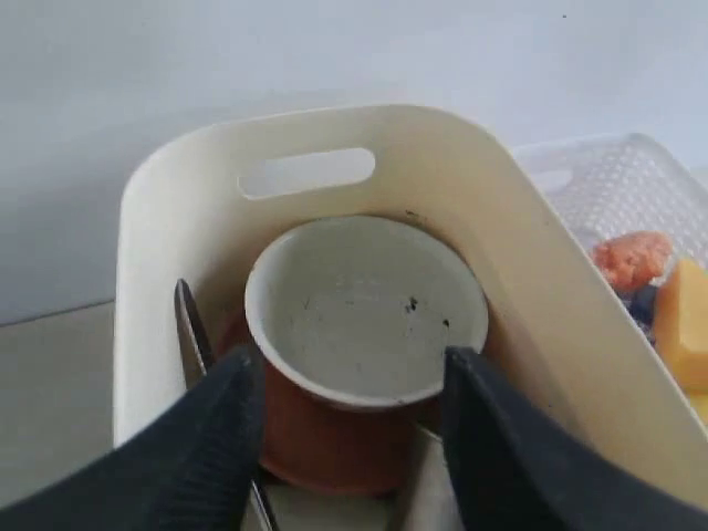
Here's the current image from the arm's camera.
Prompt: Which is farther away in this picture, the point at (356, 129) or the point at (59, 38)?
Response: the point at (356, 129)

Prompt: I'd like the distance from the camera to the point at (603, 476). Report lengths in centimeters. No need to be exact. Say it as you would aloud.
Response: seven centimetres

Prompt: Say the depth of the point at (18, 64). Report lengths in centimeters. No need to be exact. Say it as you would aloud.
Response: twenty-three centimetres

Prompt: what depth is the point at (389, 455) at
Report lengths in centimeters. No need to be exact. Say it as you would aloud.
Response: twenty-seven centimetres

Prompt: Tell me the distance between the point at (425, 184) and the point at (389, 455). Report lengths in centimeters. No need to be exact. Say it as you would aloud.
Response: fifteen centimetres

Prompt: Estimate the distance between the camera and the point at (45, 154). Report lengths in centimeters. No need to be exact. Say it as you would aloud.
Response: twenty-seven centimetres

